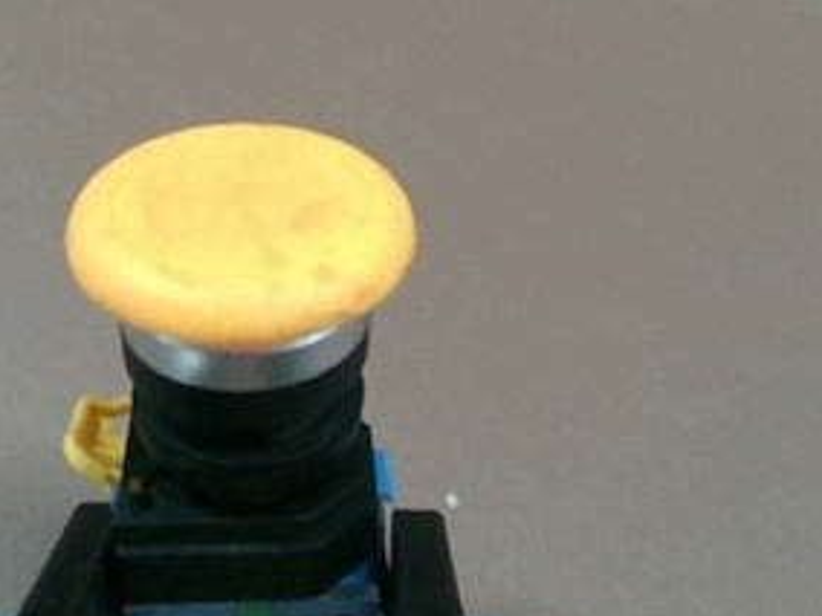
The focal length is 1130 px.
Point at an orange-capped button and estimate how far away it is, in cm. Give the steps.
Position in the image: (224, 238)
Edge pixels: (68, 237), (415, 237)
Size in the image = 415 - 68 = 347 px
Physical size ≈ 3.8 cm
Distance from the camera = focal length * physical size / size in the image = 1130 * 3.8 / 347 = 12.4 cm
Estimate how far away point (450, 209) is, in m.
0.263
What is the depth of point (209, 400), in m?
0.126
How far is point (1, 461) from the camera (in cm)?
22.5
